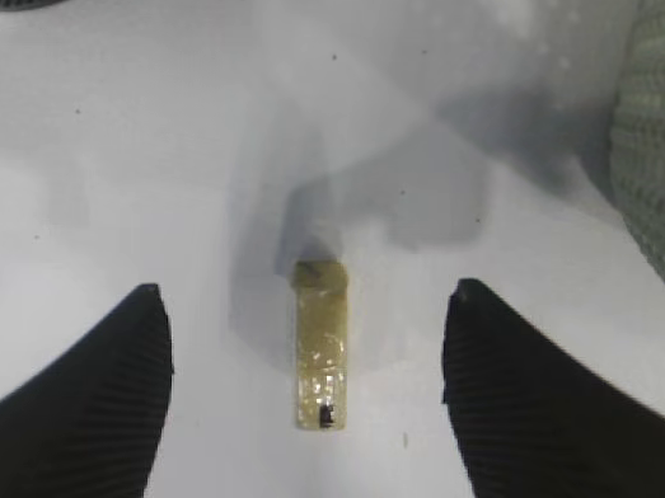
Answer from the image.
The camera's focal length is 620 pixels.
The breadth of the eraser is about 1.1 centimetres.
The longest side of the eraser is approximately 3.7 centimetres.
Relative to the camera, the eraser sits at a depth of 13.5 centimetres.
